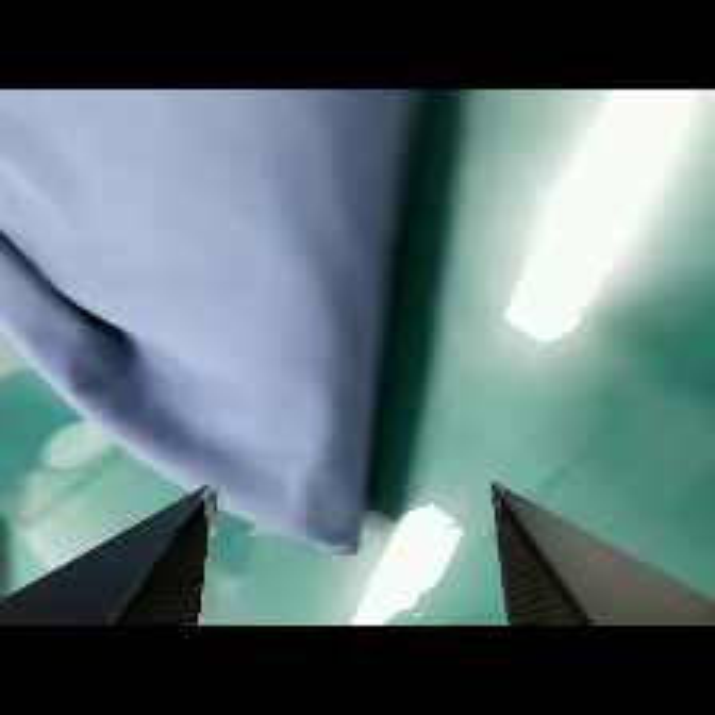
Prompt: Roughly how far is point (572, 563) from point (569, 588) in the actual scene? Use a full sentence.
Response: The straight-line distance between point (572, 563) and point (569, 588) is 0.5 centimetres.

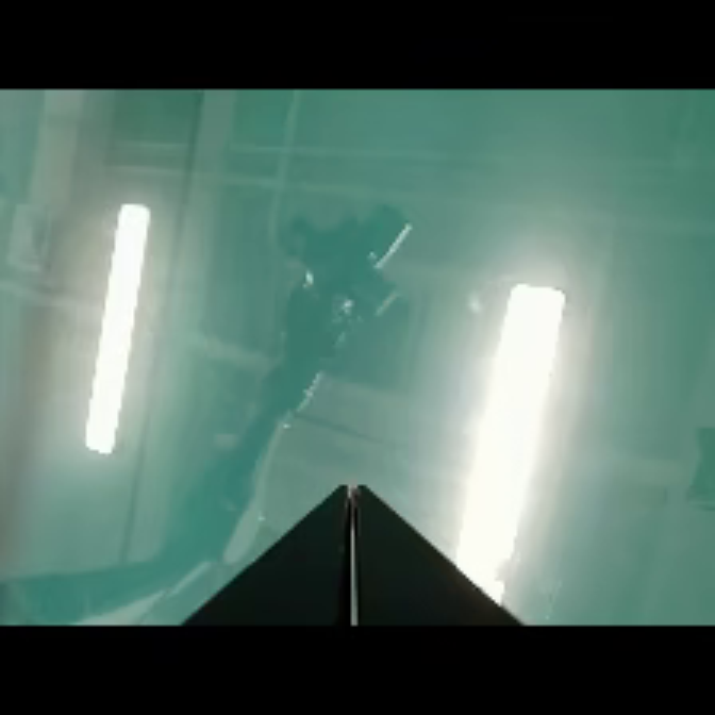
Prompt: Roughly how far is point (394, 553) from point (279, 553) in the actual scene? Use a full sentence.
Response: The straight-line distance between point (394, 553) and point (279, 553) is 2.0 centimetres.

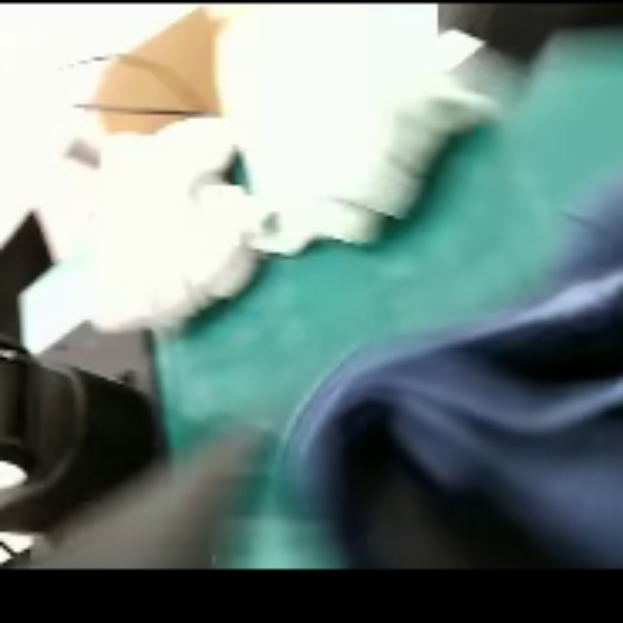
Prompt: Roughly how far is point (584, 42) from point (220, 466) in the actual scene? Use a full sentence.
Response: The straight-line distance between point (584, 42) and point (220, 466) is 42.8 centimetres.

